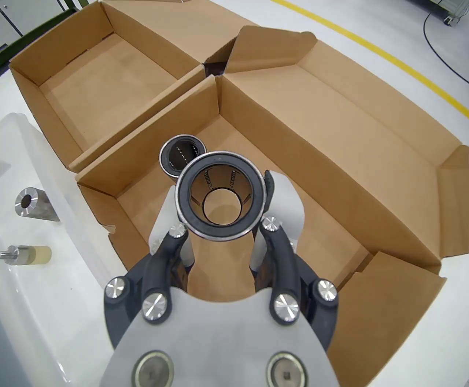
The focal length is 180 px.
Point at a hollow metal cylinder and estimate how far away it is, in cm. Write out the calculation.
Location: (180, 149)
Endpoints: (162, 169), (196, 137)
Apparent size = √((196 - 162)² + (169 - 137)²) = 47 px
True size ≈ 5.0 cm
Depth = focal length · true size / apparent size = 180 · 5.0 / 47 = 19.1 cm
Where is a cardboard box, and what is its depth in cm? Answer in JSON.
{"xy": [90, 81], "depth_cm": 32.4}
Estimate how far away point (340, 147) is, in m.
0.194
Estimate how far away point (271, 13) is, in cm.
133.3
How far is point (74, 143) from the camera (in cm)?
27.4
